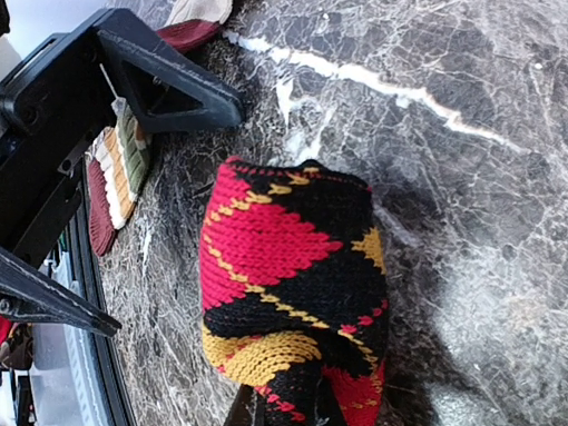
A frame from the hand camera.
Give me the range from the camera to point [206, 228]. 7.7 cm
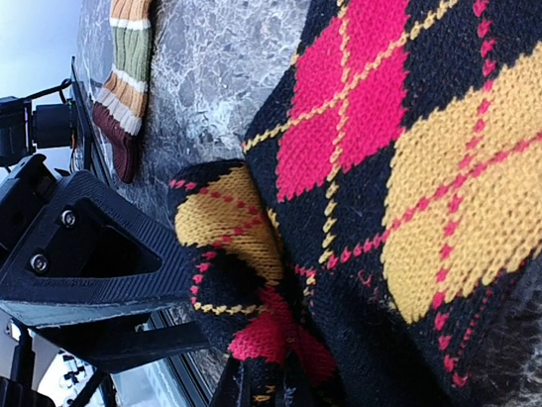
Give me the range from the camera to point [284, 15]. 8.7 cm
